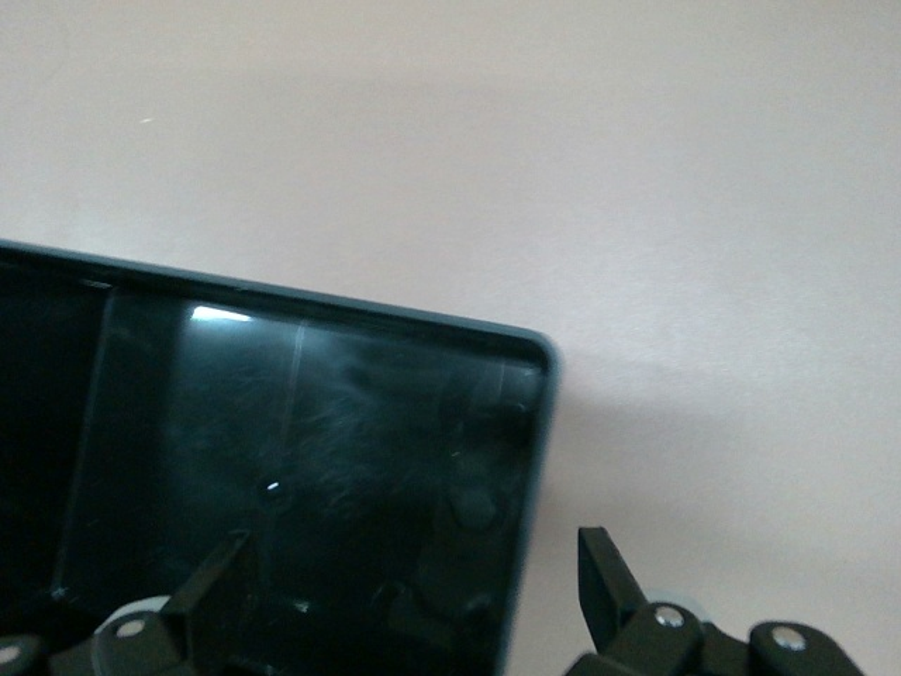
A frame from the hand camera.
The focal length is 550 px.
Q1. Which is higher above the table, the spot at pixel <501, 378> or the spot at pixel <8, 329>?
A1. The spot at pixel <8, 329>

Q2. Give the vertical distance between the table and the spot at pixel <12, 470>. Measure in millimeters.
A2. 34mm

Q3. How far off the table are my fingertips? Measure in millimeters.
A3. 150mm

